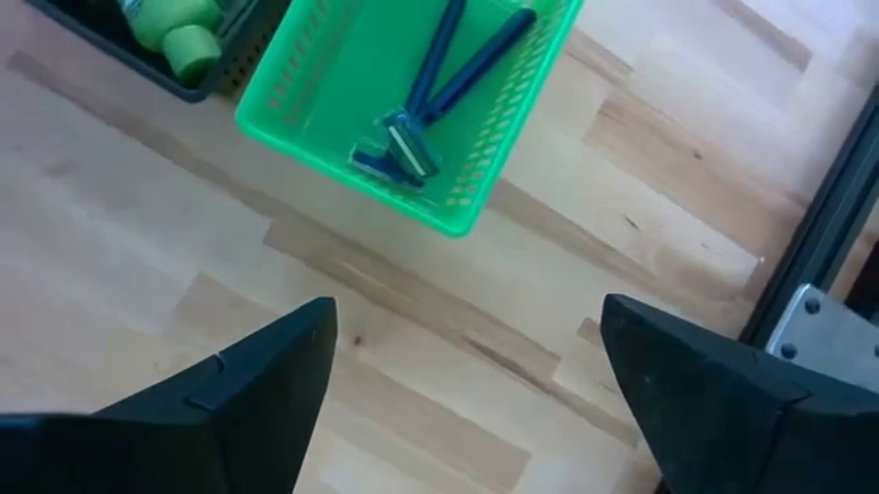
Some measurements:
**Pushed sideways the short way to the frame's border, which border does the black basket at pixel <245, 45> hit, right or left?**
left

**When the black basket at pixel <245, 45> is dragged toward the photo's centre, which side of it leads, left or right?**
right

